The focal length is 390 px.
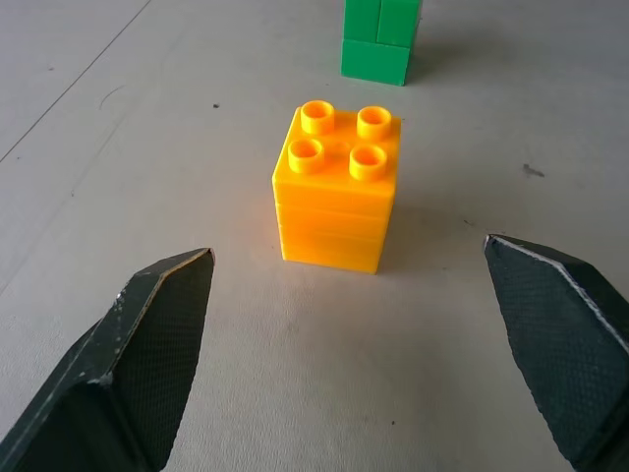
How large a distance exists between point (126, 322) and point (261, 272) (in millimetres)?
61

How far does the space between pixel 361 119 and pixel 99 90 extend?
0.457 feet

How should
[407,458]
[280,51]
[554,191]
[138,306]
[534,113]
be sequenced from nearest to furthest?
[138,306], [407,458], [554,191], [534,113], [280,51]

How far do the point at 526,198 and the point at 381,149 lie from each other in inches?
2.80

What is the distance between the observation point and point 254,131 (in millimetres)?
161

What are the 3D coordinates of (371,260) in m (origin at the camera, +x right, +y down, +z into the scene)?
(0.017, 0.007, 0.117)

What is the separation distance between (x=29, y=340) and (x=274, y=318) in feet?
0.23

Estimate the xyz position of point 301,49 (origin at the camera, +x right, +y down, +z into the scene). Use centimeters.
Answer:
(-0.6, -9.6, 19.8)

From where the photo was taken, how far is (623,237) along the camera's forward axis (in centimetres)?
12.8

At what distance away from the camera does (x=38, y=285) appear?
12.0cm

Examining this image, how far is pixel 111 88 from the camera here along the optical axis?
0.18 metres

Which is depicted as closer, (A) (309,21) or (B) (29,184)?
(B) (29,184)

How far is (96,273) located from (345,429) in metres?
0.09

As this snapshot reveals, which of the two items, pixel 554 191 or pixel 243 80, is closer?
pixel 554 191

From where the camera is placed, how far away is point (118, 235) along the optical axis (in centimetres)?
13.1

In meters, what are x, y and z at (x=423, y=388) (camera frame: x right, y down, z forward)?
(0.028, 0.040, 0.101)

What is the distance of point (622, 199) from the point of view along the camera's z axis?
139 mm

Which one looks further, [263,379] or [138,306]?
[263,379]

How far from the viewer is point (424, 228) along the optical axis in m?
0.13

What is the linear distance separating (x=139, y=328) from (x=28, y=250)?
0.09m

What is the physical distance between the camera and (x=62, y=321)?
0.372 feet

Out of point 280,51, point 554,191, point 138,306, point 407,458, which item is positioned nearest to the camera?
point 138,306

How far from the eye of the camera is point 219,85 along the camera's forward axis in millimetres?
180
